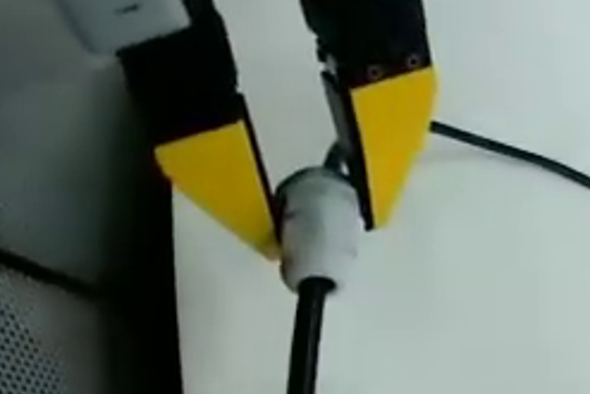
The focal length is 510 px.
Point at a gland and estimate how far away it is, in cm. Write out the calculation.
Location: (318, 228)
Opposite edges: (281, 229), (362, 227)
Apparent size = √((362 − 281)² + (229 − 227)²) = 81 px
Actual size ≈ 2.0 cm
Depth = focal length × actual size ÷ apparent size = 510 × 2.0 ÷ 81 = 12.6 cm
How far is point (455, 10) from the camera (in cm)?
34.7
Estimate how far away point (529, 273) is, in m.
0.251
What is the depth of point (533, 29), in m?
0.368
